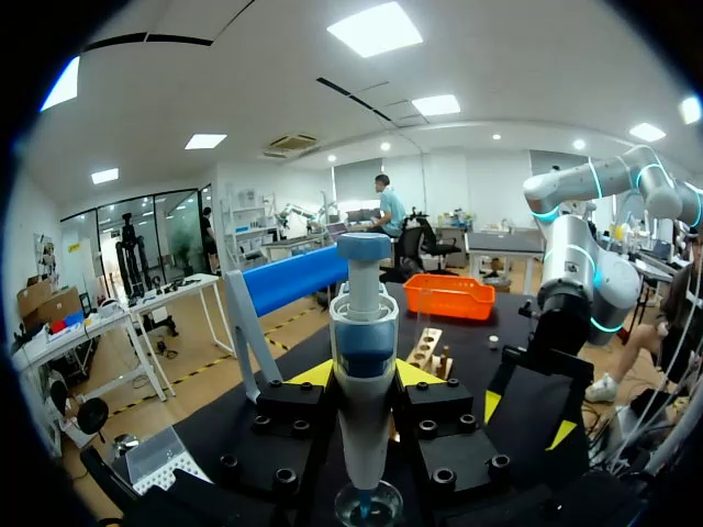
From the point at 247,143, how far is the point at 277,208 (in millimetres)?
1988

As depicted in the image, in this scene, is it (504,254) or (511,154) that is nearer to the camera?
(504,254)

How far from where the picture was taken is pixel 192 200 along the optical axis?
453.4 centimetres

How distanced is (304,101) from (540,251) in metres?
3.12

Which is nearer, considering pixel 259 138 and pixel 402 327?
pixel 402 327

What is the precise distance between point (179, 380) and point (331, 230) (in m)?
2.14

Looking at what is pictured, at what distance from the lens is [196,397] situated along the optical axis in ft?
3.94

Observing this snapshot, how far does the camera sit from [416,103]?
8.046 feet

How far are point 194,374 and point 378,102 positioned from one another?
3733 mm

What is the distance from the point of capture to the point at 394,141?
413.5 centimetres

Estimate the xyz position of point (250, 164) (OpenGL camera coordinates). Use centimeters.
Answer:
(-252.5, 250.4, -442.7)

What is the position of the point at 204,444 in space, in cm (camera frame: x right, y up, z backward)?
(-27.6, -29.7, -25.4)

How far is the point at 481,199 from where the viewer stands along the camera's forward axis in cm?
451.5

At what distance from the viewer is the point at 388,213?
2.76 meters

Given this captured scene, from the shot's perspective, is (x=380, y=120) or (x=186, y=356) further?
(x=380, y=120)

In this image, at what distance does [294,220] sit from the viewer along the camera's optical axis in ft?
17.37

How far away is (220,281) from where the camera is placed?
4.44 meters

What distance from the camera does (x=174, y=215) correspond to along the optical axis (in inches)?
164.93

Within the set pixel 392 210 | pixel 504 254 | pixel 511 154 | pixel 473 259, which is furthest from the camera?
pixel 511 154

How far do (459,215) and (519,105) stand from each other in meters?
2.34

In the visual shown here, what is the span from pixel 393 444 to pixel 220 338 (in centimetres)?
242.4

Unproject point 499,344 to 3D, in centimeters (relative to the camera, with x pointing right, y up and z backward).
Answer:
(35.0, -17.9, -50.5)

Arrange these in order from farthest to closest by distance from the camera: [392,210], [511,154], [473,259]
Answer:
[511,154]
[392,210]
[473,259]
